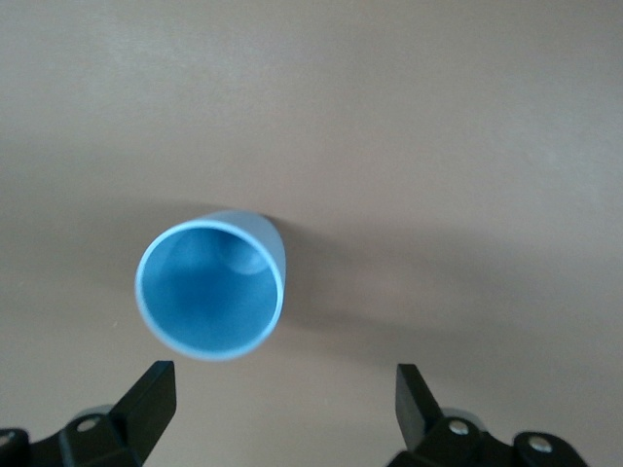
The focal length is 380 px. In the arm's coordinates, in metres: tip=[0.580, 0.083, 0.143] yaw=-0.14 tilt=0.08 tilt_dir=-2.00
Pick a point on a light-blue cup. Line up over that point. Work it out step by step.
Light-blue cup: at (210, 276)
Where the gripper would land: (302, 274)
Offset right in the image ≈ -0.069 m
Offset up in the image ≈ 0.005 m
Image right, in the arm's axes = (cos(yaw), sin(yaw)) = (cos(-0.14), sin(-0.14)) = (0.990, -0.140)
Image up, in the arm's axes = (-sin(yaw), cos(yaw)) = (0.140, 0.990)
Move = offset right · image right + offset up · image up = -0.069 · (0.990, -0.140) + 0.005 · (0.140, 0.990) = (-0.068, 0.015) m
Target = tip + move = (0.580, 0.083) + (-0.068, 0.015) = (0.512, 0.098) m
Length of the move = √((-0.068)² + 0.015²) = 0.070 m
Lined up already (within 0.02 m)? 0.070 ≥ 0.02, so no
